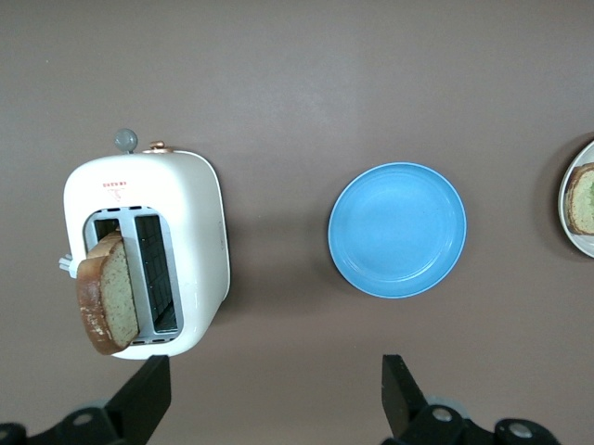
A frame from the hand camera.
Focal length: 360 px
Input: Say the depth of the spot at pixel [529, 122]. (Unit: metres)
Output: The depth of the spot at pixel [529, 122] is 0.51 m.
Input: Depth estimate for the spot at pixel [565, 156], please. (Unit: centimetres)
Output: Measured from the camera, the spot at pixel [565, 156] is 52 cm away.
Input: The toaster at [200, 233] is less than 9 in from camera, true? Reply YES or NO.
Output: NO.
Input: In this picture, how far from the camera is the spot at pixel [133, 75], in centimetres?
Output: The spot at pixel [133, 75] sits 48 cm from the camera.
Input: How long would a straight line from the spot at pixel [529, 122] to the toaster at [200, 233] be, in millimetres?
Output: The estimated distance from the toaster at [200, 233] to the spot at pixel [529, 122] is 478 mm.
